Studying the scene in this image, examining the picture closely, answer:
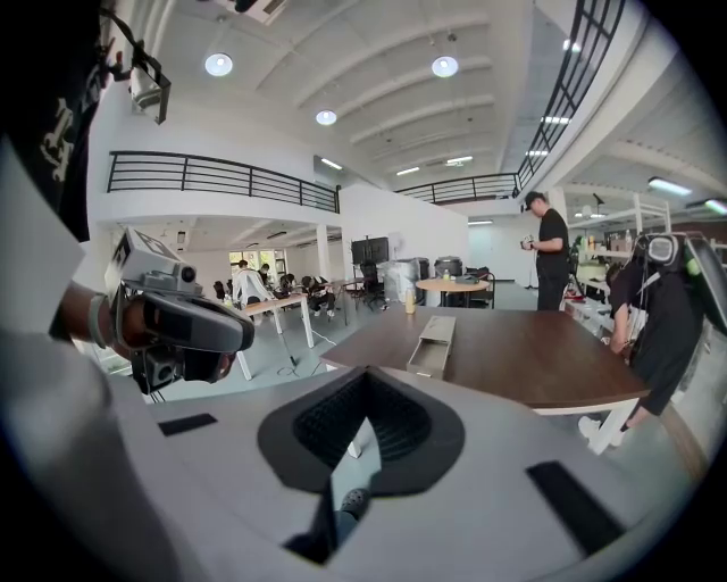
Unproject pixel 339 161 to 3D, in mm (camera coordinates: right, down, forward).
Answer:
(-966, -4510, 5372)

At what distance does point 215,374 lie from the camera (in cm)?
12.9

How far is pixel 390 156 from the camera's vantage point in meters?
6.52

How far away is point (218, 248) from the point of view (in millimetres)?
6237

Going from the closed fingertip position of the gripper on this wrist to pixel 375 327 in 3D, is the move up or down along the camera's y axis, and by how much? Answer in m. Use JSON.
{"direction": "down", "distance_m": 0.169}

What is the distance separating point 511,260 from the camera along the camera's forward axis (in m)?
4.82

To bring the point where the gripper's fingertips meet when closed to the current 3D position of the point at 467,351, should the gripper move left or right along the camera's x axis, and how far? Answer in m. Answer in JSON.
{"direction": "right", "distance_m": 0.398}

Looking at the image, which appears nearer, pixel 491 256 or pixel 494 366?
pixel 494 366

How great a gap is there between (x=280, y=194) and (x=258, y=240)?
130.93 inches

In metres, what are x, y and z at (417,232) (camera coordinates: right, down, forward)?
(1.322, -1.392, 4.191)

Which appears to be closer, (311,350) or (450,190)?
(311,350)

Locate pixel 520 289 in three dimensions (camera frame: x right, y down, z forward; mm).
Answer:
(4740, 78, 4202)

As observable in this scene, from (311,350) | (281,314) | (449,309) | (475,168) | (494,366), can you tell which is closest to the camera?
(494,366)

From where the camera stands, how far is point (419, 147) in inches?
229.55

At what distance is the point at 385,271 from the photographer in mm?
3370

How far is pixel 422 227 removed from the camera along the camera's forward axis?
4.11m

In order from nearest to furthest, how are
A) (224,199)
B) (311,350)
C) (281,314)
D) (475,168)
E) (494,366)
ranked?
(494,366)
(311,350)
(224,199)
(281,314)
(475,168)

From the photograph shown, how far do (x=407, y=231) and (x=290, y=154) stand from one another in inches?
157.99

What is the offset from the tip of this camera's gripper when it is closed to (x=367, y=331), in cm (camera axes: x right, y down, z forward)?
(1.6, 17.9, 76.7)

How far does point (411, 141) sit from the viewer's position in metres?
5.42

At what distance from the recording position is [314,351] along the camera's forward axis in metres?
2.10

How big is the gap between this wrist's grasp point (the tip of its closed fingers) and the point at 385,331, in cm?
77.9

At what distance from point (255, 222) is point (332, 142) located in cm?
391.7

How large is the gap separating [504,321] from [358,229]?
16.191 feet

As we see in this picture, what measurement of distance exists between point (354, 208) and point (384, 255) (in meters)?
1.92

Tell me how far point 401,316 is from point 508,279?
613.9 cm

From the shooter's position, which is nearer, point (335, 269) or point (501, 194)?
point (501, 194)
